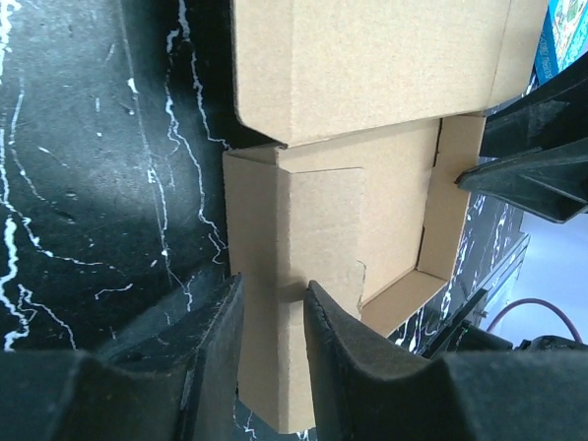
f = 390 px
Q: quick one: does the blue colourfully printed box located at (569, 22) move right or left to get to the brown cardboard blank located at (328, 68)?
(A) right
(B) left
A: B
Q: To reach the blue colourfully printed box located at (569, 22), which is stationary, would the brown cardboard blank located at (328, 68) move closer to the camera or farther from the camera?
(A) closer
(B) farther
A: B
